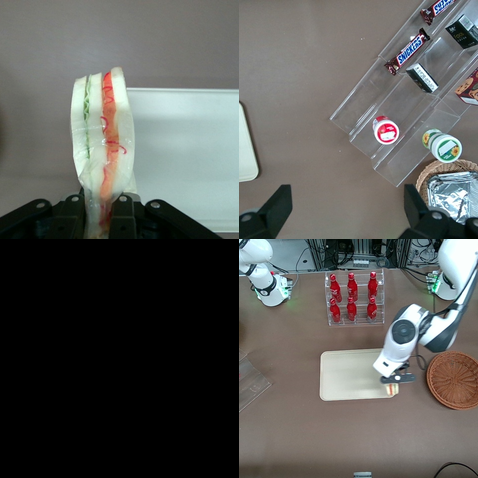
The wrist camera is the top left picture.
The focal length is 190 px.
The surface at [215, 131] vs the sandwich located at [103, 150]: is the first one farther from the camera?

yes

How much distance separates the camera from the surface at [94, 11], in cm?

That's 30.4 cm.

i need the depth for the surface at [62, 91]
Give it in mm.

It's about 323 mm away.

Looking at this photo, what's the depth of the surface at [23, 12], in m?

Looks like 0.303 m.

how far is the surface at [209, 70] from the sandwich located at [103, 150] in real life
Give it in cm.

roughly 26.4 cm

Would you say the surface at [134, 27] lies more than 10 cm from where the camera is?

yes

